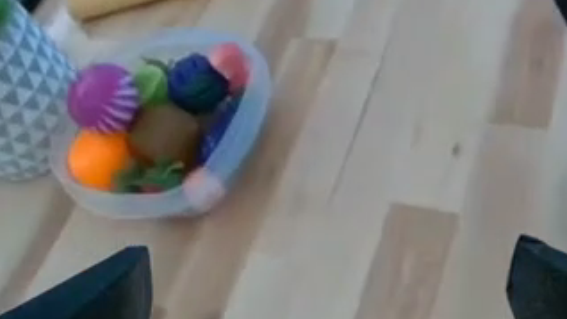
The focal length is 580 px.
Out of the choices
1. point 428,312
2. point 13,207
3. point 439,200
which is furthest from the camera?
point 13,207

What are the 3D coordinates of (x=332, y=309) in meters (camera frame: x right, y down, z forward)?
(0.031, 0.097, 0.373)

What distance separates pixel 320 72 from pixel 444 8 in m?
0.12

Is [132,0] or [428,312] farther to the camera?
[132,0]

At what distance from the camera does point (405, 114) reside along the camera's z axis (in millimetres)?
439

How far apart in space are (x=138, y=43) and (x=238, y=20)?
0.331ft

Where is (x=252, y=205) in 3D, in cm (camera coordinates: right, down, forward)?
(-2.4, 3.5, 43.7)

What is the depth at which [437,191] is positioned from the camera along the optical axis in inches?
15.59

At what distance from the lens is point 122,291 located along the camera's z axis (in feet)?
0.29

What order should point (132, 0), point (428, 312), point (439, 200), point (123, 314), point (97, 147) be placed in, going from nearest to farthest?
1. point (123, 314)
2. point (428, 312)
3. point (439, 200)
4. point (97, 147)
5. point (132, 0)

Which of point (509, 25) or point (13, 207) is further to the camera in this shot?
point (13, 207)

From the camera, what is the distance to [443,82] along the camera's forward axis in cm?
44.5

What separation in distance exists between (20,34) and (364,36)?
0.28 meters

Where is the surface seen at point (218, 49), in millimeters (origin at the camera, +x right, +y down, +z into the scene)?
(-53, -89, 467)

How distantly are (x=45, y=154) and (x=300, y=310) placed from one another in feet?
0.92

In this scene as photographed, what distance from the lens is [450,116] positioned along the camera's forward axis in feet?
1.40

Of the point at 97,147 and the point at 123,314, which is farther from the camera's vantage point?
the point at 97,147

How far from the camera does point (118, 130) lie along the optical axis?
45.1cm

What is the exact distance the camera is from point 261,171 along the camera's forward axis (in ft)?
1.49

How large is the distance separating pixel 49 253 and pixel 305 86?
0.26 m

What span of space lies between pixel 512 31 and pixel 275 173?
0.705ft

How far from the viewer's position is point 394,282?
0.37m

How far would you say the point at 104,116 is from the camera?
430 millimetres
